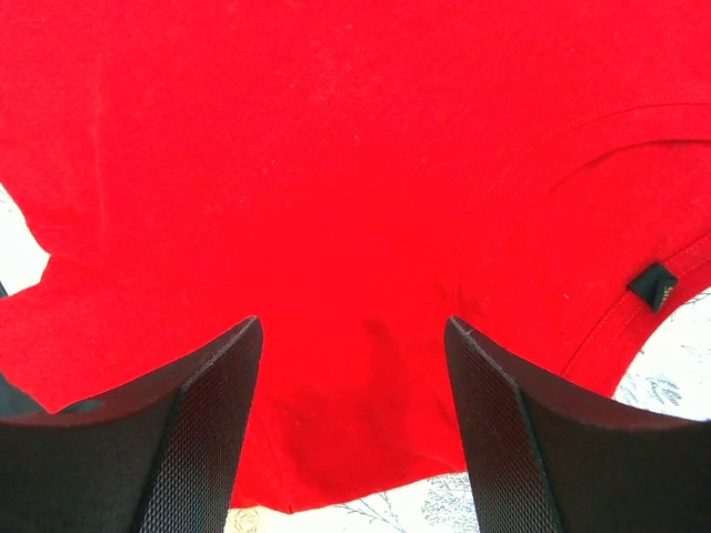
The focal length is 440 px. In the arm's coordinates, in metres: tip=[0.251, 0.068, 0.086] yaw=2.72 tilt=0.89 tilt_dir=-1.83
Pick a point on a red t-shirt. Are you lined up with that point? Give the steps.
Red t-shirt: at (353, 174)
Going straight down, the gripper lands at: (383, 309)
Offset right in the picture ≈ -0.015 m
Offset up in the picture ≈ 0.069 m
Picture right, in the arm's axes = (cos(yaw), sin(yaw)) = (cos(2.72), sin(2.72)) = (-0.912, 0.409)
Picture up, in the arm's axes = (-sin(yaw), cos(yaw)) = (-0.409, -0.912)
Move = offset right · picture right + offset up · picture up = -0.015 · (-0.912, 0.409) + 0.069 · (-0.409, -0.912) = (-0.015, -0.069) m
New position = tip + move = (0.251, 0.068) + (-0.015, -0.069) = (0.236, -0.001) m
Distance to move = √((-0.015)² + (-0.069)²) = 0.071 m
Lined up (within 0.02 m)? 0.071 ≥ 0.02, so no
